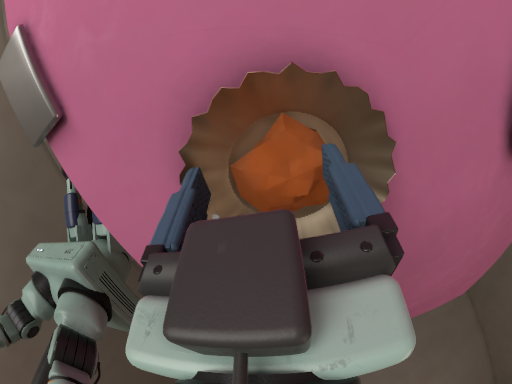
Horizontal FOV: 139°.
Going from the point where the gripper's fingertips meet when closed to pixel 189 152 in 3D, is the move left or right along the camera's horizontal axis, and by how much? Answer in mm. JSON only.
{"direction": "left", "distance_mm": 57}

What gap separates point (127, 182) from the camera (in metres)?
0.206

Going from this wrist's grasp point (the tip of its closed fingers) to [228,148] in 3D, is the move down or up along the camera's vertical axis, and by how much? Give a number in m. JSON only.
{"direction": "up", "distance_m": 0.021}

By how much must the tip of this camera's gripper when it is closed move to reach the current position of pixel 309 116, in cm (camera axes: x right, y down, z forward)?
(3.9, -4.6, 0.5)

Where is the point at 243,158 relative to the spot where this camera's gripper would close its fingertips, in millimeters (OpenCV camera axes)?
(-16, -13, 22)

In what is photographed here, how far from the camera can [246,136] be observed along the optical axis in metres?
0.174

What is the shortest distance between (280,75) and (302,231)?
0.516 feet

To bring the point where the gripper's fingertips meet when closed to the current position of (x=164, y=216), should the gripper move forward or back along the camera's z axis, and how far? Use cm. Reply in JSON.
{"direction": "back", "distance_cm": 4.1}

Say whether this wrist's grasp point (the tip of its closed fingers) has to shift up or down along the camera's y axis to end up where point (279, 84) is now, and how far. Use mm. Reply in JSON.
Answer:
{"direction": "up", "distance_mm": 58}

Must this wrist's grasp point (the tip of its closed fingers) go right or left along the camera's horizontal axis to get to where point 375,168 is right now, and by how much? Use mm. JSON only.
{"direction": "right", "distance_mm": 103}

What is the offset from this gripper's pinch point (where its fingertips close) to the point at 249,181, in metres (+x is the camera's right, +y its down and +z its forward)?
(-0.011, 0.007, 0.033)

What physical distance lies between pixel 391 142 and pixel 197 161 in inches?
6.37

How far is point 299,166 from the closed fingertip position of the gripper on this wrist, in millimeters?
39

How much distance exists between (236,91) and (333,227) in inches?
6.39

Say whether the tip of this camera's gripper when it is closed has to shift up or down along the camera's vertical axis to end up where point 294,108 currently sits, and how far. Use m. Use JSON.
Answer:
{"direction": "up", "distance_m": 0.050}

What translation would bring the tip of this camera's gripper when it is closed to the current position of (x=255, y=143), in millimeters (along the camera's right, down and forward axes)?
(-5, -25, 20)

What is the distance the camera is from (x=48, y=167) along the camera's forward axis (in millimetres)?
938

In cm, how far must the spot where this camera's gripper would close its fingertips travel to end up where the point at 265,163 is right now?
2.1

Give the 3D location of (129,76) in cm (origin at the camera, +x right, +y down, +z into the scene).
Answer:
(-10.6, -9.7, 13.7)

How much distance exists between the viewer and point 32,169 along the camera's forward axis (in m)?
0.800
